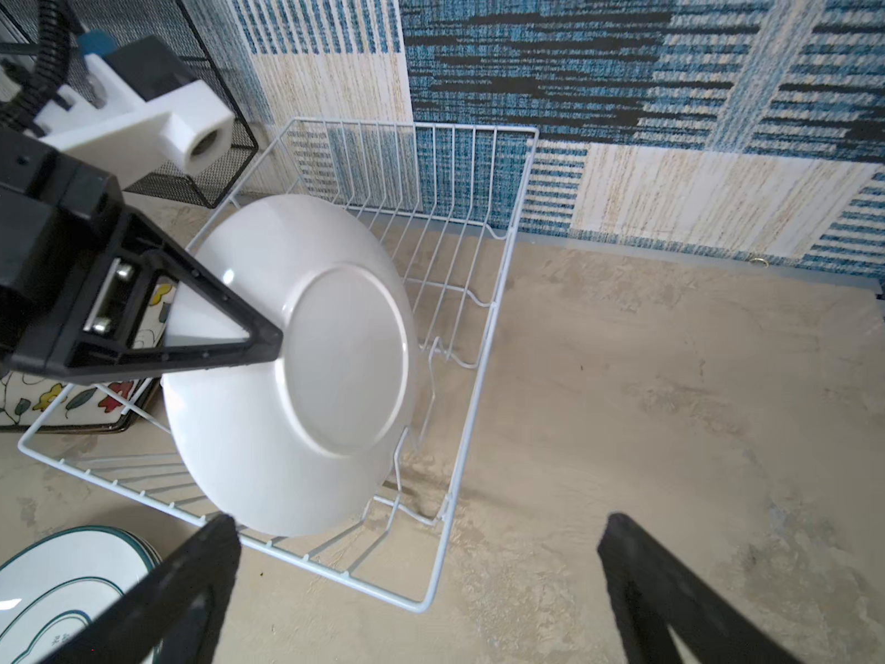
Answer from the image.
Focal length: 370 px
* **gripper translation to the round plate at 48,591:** left by 12.9 inches / down by 9.8 inches / forward by 5.2 inches
